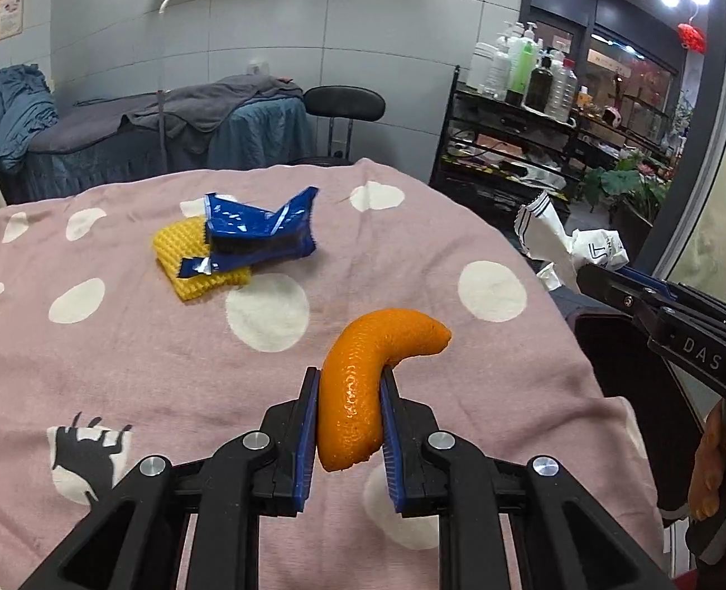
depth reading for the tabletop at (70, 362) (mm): 191
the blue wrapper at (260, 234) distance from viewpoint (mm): 255
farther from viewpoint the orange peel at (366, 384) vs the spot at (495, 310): spot at (495, 310)
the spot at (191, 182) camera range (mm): 413
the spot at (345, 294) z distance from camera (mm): 292
